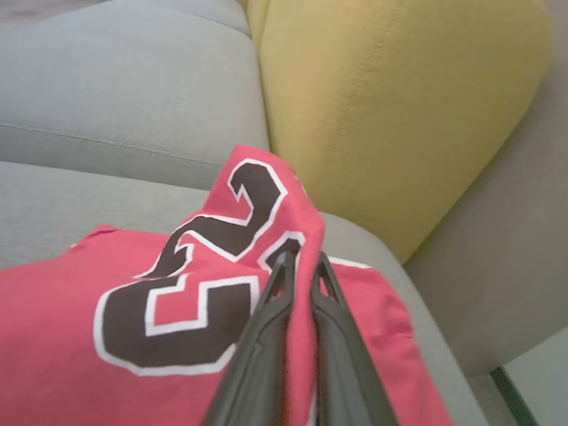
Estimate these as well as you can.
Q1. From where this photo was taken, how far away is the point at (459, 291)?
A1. ~50.2 centimeters.

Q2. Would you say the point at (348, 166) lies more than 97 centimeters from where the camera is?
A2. No.

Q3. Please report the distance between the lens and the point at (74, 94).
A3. ~45.2 centimeters.

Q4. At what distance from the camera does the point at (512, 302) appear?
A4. ~41.4 centimeters.

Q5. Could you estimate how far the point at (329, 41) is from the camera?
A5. ~45.1 centimeters.

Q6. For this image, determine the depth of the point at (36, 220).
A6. ~23.4 centimeters.

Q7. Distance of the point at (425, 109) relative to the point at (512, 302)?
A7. ~32.1 centimeters.

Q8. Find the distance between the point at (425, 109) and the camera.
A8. ~39.2 centimeters.

